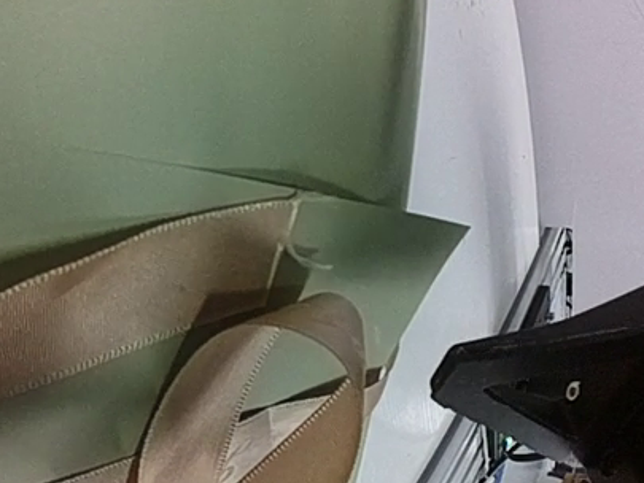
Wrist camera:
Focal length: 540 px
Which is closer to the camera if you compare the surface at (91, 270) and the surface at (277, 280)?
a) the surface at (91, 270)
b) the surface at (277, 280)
a
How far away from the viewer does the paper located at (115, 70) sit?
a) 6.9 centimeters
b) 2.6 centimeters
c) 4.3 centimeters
a
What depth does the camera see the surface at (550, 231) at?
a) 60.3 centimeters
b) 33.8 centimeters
a
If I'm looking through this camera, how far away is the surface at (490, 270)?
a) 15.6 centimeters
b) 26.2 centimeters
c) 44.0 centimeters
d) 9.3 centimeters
c
